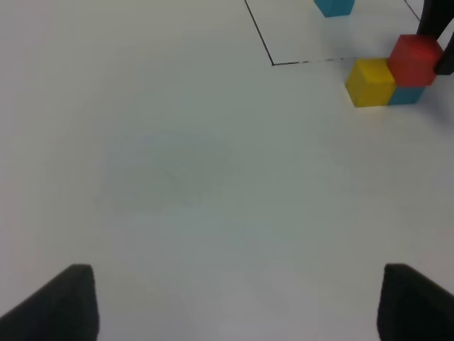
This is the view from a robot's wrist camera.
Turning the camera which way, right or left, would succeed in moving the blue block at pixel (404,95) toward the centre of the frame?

Right

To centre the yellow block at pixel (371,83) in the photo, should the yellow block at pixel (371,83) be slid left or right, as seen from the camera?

Left

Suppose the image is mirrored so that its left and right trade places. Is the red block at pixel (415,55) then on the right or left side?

Left

